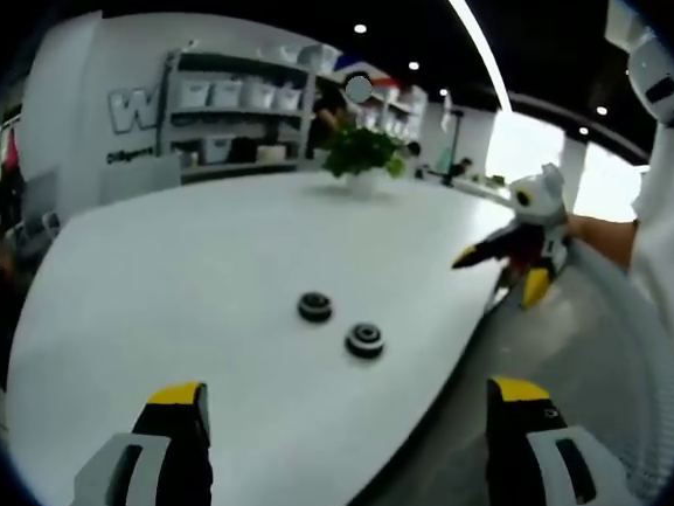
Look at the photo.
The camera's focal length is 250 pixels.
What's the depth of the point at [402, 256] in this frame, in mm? 503
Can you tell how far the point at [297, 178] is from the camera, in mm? 1213
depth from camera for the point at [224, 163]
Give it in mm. 2106
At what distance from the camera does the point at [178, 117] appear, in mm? 1745
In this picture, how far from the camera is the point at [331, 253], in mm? 478
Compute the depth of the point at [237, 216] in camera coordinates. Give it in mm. 616
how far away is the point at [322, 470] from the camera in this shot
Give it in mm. 136
